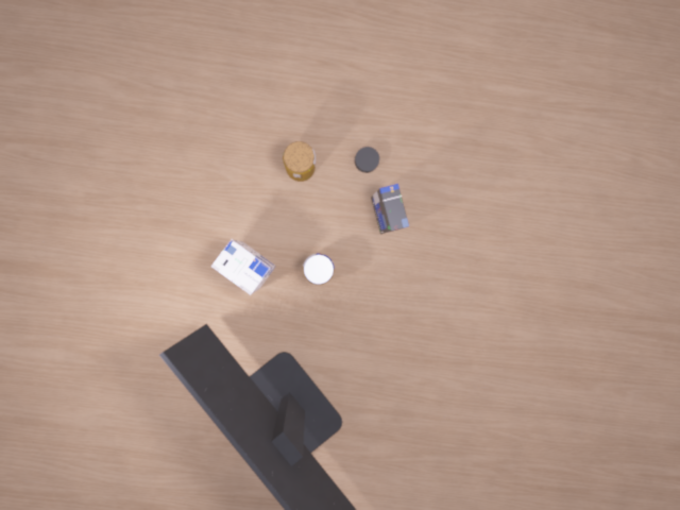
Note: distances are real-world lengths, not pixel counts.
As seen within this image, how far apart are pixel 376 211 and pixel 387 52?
0.366 meters

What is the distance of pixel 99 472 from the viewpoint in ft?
3.871

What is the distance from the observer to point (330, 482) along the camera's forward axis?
42.43 inches

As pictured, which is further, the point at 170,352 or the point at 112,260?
the point at 112,260

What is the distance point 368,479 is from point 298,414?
253 millimetres

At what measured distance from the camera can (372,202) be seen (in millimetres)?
1202

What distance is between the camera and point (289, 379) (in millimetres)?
1191

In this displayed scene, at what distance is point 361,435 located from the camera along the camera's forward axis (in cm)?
121.0

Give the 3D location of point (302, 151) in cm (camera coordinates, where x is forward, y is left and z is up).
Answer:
(106.9, 7.5, 20.6)

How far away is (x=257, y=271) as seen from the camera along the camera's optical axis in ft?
3.381

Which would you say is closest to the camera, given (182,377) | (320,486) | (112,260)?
(182,377)

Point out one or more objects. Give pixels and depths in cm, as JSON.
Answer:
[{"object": "jar", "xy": [318, 269], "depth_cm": 110.4}, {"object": "monitor", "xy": [260, 422], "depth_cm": 94.8}, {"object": "box", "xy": [243, 266], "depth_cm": 102.9}]

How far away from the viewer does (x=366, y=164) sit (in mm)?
1181

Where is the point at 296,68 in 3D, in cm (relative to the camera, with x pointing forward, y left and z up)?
(120.2, 9.6, 41.7)

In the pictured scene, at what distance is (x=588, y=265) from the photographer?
123.7 cm

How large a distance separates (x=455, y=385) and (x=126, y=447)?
74.3 cm

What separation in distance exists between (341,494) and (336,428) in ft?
0.484
